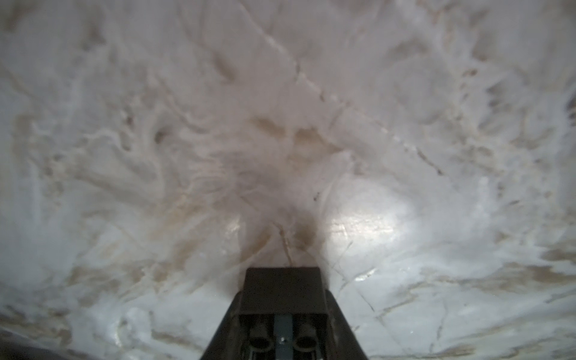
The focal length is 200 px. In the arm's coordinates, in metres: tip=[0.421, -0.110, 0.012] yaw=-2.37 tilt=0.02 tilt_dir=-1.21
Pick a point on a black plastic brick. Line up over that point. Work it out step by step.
Black plastic brick: pixel (281, 288)
Going straight down, the gripper lands at: (284, 298)
Offset right in the picture: about -0.001 m
Offset up in the picture: about 0.019 m
Picture right, in the arm's axes = (cos(yaw), sin(yaw)) = (cos(-2.37), sin(-2.37)) = (-0.717, -0.697)
Picture up, in the arm's axes = (-sin(yaw), cos(yaw)) = (0.697, -0.717)
Move = offset right * picture right + offset up * picture up = -0.001 * (-0.717, -0.697) + 0.019 * (0.697, -0.717) = (0.014, -0.013) m
New position = tip + move = (0.421, -0.110) + (0.014, -0.013) = (0.435, -0.123) m
Distance to move = sqrt(0.014^2 + (-0.013)^2) = 0.019 m
Lined up to begin with (within 0.02 m)? 0.019 < 0.02, so yes
